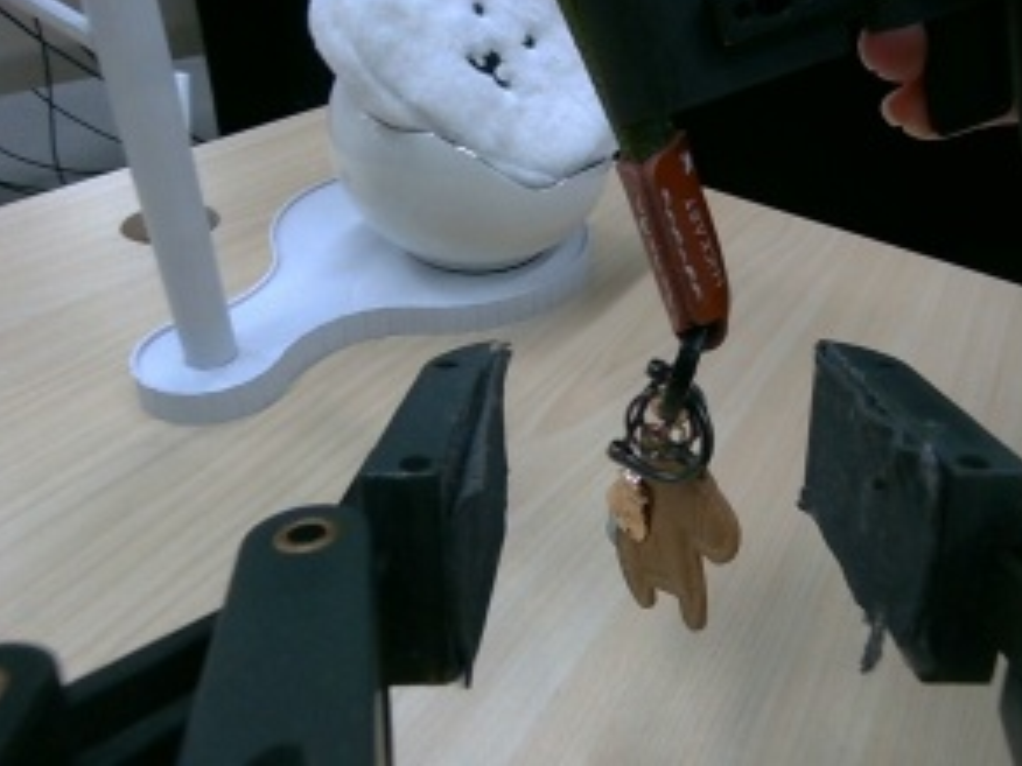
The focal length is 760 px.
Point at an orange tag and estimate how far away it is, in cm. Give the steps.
Pixel: (677, 243)
Edges: (652, 156), (715, 345)
Span in the image = sqrt((715 - 652)**2 + (345 - 156)**2) = 199 px
Actual span ~ 3.7 cm
Depth = focal length * actual span / span in the image = 760 * 3.7 / 199 = 14.1 cm
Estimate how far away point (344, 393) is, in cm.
30.9
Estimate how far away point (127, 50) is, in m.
0.226
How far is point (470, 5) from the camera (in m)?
0.328
